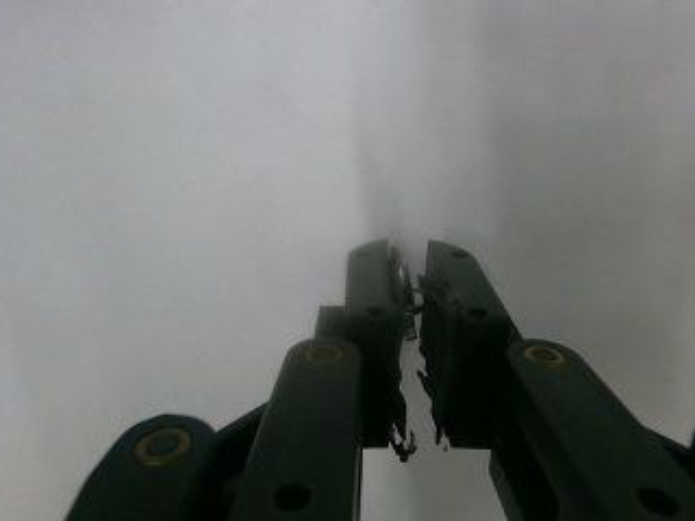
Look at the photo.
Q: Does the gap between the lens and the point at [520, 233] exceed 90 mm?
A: yes
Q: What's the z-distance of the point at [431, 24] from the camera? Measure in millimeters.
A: 110 mm
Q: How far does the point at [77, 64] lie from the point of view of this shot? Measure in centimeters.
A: 11.6 cm
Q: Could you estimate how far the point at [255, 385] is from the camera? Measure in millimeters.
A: 133 mm
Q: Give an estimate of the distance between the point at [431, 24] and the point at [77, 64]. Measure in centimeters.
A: 8.6 cm
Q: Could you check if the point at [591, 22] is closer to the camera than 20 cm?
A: yes
